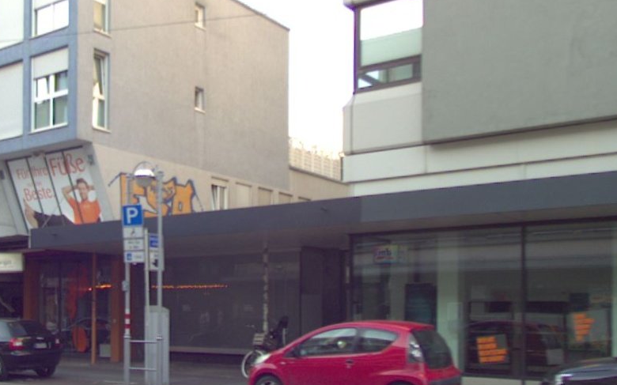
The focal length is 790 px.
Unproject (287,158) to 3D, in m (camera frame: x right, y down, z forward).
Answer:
(-0.92, -1.29, 32.47)

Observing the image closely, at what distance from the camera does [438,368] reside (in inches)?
497

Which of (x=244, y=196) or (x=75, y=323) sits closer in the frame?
(x=75, y=323)

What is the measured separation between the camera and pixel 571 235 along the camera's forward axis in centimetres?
1915

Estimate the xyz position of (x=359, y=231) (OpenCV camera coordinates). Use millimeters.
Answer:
(1023, 813, 17448)

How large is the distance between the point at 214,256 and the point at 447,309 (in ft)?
20.7

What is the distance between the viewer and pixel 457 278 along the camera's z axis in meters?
17.0

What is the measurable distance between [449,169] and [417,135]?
0.96m

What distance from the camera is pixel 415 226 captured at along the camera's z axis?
16723 millimetres

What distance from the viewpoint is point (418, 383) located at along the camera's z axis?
12.1 m

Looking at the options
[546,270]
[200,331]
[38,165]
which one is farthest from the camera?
[38,165]

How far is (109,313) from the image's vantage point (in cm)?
2400

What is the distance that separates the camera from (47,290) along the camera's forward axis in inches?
1000

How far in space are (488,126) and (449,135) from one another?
73cm

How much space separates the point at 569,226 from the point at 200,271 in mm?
9793

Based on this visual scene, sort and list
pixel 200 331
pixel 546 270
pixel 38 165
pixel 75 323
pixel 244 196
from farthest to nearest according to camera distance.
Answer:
pixel 244 196 > pixel 75 323 > pixel 38 165 > pixel 200 331 > pixel 546 270

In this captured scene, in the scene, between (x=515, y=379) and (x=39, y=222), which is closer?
(x=515, y=379)

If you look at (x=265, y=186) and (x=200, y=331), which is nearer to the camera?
(x=200, y=331)

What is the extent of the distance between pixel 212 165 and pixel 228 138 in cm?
146

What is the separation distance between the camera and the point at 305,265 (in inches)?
843

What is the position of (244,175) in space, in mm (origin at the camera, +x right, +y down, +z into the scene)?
(-2392, -644, 29534)

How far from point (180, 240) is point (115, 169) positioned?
557cm

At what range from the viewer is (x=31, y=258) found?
24544 mm
